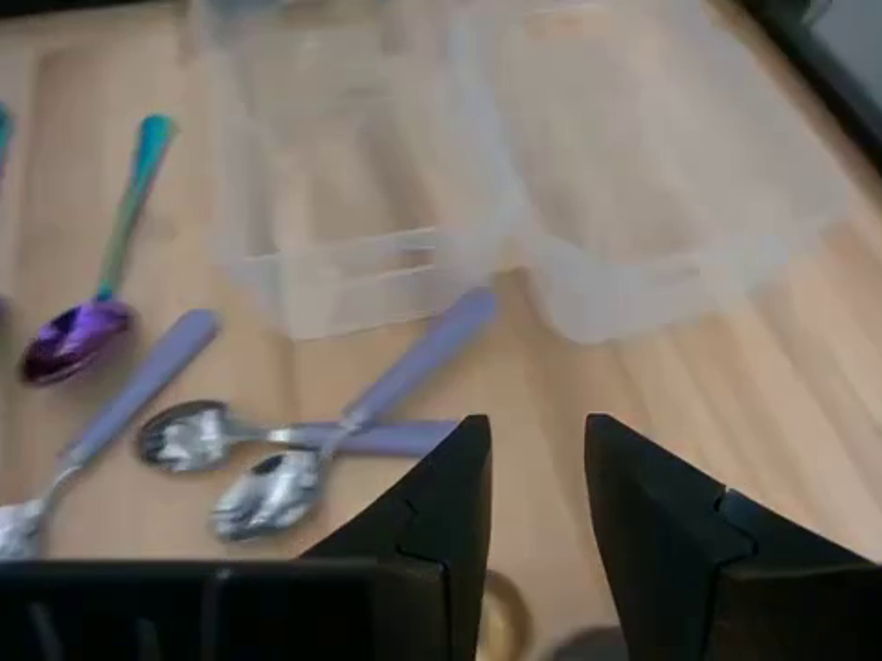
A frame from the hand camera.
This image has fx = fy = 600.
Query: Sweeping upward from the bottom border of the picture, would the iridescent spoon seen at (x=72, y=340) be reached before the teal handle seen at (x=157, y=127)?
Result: Yes
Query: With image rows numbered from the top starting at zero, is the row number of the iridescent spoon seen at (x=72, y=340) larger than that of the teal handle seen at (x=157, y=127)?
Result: Yes
